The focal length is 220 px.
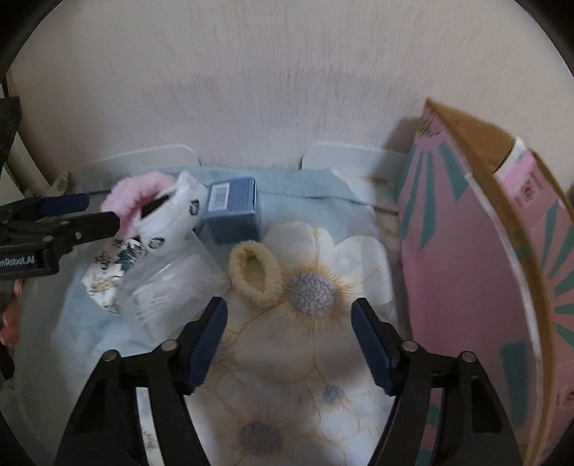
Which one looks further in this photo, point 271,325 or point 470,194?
point 271,325

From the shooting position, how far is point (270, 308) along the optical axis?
14.2 centimetres

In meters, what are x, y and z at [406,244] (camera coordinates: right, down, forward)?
(0.090, 0.000, 0.149)

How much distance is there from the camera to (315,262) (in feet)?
0.517

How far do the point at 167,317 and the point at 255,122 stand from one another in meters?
0.164

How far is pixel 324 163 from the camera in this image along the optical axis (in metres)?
0.182

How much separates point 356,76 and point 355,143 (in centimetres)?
5.9

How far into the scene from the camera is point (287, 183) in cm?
18.9

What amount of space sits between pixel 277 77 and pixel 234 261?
135 millimetres

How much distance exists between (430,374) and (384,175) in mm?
169

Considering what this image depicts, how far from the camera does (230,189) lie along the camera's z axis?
0.151 m

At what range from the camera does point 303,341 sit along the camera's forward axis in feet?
0.427

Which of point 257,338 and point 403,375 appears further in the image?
point 257,338

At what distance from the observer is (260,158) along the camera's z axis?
0.610 feet

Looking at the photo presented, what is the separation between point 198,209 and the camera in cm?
16.1

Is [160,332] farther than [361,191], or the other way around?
[361,191]

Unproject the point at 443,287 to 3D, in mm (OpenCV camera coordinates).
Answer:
(83, 23, 94)

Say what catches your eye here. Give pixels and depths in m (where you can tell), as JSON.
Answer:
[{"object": "yellow hair tie", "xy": [255, 273]}, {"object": "clear plastic bag", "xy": [172, 286]}, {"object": "flowered cloth", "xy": [323, 362], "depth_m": 0.123}, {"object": "blue box", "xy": [233, 209], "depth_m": 0.142}, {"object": "pink carton", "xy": [466, 258], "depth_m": 0.077}]
